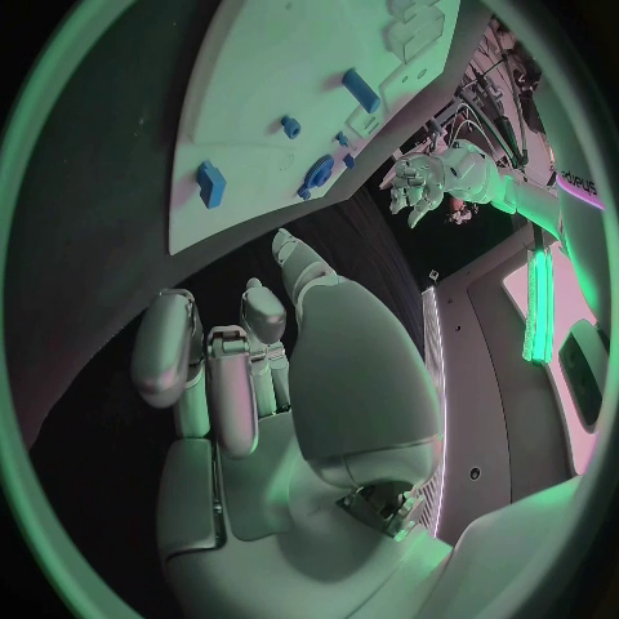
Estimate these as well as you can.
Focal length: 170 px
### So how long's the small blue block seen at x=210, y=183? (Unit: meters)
0.031 m

